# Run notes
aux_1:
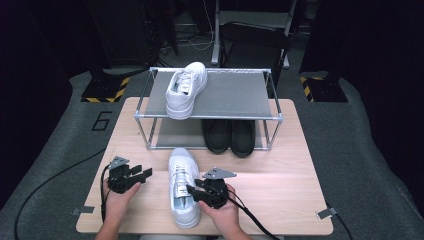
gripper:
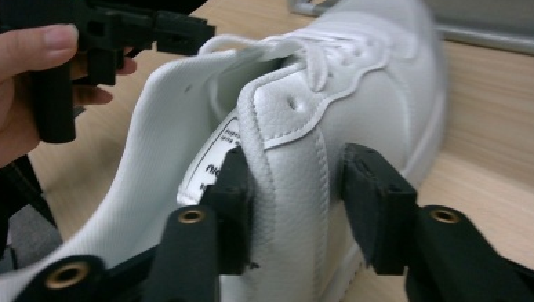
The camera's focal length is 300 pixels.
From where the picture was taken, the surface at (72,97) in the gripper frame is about 22.5cm away.
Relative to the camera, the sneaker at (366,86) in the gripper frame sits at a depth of 11.6cm.
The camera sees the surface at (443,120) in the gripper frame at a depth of 17.0cm.
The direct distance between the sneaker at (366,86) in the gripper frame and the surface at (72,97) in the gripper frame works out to 21.4cm.
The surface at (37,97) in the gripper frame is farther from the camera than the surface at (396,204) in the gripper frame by 14.5cm.
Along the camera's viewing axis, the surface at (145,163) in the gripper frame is 10.1cm out.
